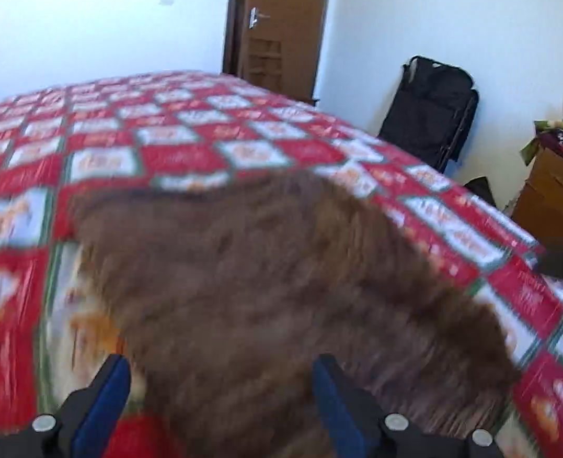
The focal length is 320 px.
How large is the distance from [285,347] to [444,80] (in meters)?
2.034

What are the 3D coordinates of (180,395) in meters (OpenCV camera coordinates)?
(-0.042, 0.071, 0.118)

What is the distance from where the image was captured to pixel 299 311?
0.582ft

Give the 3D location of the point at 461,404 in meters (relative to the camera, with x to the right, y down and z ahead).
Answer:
(0.111, 0.094, 0.144)

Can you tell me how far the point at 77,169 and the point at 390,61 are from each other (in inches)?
89.76

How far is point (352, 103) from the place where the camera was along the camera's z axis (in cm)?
236.9

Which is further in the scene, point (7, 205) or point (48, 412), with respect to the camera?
point (7, 205)

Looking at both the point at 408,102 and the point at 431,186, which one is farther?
the point at 408,102

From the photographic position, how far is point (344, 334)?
17.1cm

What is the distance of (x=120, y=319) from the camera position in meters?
0.144

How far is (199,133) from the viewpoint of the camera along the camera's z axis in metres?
0.461

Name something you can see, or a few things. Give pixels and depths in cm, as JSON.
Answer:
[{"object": "wooden door", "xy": [281, 8], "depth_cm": 194.2}, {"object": "brown knitted garment", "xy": [281, 295], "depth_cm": 18.5}, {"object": "black bag", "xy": [433, 118], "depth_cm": 169.2}]

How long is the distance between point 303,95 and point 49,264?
2569 millimetres

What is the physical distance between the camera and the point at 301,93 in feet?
8.010

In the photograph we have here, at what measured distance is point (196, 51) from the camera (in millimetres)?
1927

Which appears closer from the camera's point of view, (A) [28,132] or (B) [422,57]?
(A) [28,132]

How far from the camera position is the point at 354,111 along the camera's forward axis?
236.8 cm

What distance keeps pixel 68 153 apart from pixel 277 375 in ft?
1.204
